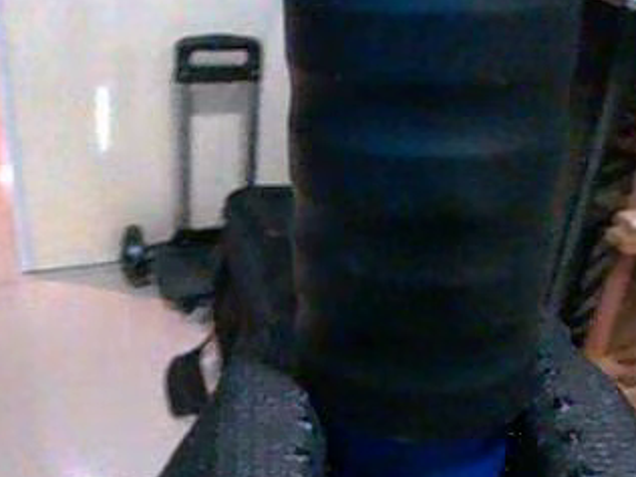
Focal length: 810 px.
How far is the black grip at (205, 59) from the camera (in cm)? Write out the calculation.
Real size ≈ 14.1 cm
Edge pixels: (176, 59), (260, 59)
Apparent size = 260 - 176 = 84 px
Distance = focal length * real size / apparent size = 810 * 14.1 / 84 = 136.0 cm
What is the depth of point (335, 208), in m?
0.067
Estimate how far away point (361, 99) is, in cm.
6.3
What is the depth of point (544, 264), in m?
0.070
